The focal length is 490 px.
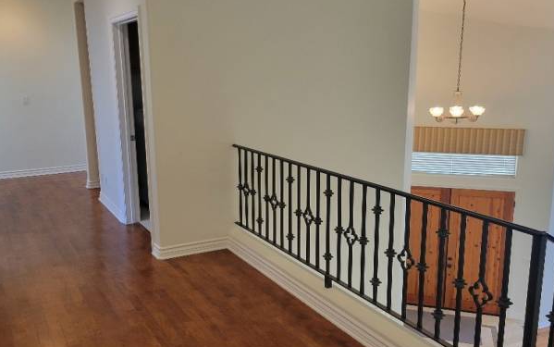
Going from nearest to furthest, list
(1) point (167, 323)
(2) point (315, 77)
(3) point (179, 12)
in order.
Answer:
(1) point (167, 323) < (3) point (179, 12) < (2) point (315, 77)

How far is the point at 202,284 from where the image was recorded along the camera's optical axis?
3455 mm

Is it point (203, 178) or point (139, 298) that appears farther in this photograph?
point (203, 178)

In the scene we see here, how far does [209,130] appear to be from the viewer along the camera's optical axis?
3909mm

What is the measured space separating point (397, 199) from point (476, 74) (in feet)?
13.5

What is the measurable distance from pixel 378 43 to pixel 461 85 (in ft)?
13.4

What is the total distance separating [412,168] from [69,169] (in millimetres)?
5592

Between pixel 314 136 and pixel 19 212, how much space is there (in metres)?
3.33

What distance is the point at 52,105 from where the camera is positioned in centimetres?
700

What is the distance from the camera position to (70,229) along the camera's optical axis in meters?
4.63

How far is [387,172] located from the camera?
15.2ft

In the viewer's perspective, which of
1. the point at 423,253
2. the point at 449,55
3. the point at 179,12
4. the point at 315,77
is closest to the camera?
the point at 423,253

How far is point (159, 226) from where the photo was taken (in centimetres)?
388

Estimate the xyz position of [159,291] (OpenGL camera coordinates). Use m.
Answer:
(-0.81, -0.81, -3.36)

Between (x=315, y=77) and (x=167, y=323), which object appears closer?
(x=167, y=323)

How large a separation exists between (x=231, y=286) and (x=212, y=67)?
169 centimetres

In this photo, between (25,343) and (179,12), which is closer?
(25,343)

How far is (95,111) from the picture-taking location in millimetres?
5332

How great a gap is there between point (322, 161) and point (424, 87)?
4.43 meters

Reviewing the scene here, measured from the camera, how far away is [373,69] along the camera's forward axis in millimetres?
4467

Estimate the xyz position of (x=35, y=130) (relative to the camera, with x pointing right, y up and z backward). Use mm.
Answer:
(-3532, 622, -6982)

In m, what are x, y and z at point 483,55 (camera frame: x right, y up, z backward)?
(3.26, 1.87, -7.69)

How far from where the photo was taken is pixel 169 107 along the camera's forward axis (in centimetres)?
373
